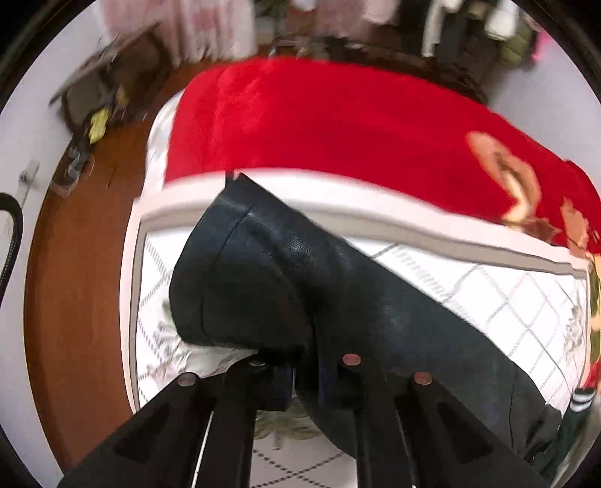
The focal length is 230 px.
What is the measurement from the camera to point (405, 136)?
18.3 cm

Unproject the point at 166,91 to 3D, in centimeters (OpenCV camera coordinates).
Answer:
(-92.8, -115.8, 111.8)

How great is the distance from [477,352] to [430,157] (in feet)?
0.576

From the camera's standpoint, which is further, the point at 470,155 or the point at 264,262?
the point at 470,155

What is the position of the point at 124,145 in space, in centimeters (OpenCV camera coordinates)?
(-108.1, -67.8, 100.0)

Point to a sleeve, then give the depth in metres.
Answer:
(240, 285), 0.105 metres

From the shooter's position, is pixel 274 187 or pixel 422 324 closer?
pixel 422 324

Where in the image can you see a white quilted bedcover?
[507, 300]

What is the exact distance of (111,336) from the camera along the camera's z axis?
73.1 cm

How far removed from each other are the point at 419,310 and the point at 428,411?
8.2 centimetres

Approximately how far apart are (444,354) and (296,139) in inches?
8.06

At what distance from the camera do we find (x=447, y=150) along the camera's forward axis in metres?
0.180

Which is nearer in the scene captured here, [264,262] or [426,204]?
[264,262]

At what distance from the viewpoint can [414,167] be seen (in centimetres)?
17.6

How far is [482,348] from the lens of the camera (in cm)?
11.6

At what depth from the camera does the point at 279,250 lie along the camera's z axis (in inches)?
4.31

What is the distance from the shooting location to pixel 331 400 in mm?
68

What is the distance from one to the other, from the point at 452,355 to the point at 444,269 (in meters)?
0.066

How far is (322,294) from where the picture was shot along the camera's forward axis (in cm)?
11.7
